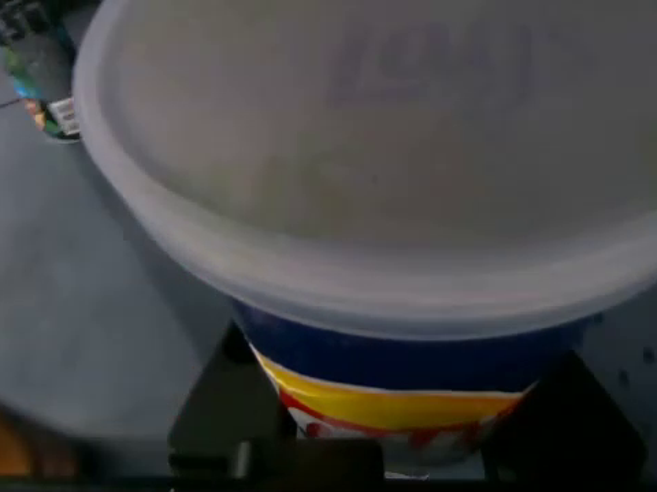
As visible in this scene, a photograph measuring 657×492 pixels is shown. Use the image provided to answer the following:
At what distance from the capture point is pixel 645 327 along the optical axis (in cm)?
19.8

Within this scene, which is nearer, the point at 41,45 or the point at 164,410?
the point at 164,410

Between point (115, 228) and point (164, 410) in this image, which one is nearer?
point (164, 410)

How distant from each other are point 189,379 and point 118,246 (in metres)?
0.133

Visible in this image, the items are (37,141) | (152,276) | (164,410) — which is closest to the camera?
(164,410)

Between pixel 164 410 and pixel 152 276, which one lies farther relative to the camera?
pixel 152 276

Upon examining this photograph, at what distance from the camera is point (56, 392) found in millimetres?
275

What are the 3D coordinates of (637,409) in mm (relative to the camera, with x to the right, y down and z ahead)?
(157, 83, 223)

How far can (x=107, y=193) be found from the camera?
38.8 cm

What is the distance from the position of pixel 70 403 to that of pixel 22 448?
79mm

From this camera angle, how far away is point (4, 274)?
0.338m

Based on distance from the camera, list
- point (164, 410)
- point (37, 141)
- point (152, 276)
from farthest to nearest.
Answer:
point (37, 141) > point (152, 276) > point (164, 410)

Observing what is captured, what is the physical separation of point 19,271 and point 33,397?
11.0cm

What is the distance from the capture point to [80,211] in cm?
37.7

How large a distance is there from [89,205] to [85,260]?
0.197ft

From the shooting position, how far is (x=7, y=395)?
276 millimetres

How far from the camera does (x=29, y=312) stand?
0.315 meters

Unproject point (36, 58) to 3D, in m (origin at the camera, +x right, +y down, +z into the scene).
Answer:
(-0.236, -0.153, 0.369)

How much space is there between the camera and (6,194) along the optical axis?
0.394 meters

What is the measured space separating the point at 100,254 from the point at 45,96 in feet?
0.520

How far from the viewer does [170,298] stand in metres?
0.316

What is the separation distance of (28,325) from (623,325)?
1.168 ft

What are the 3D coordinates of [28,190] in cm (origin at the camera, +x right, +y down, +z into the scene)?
(-26.1, -4.8, 39.7)
